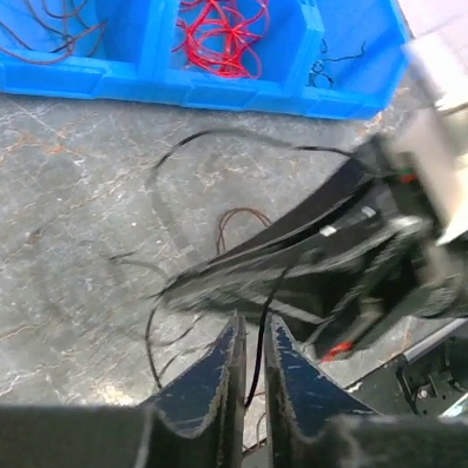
Question: Determine the left-right offset of the blue tray at <320, 24> from the fingertips.
Answer: right by 6.1 centimetres

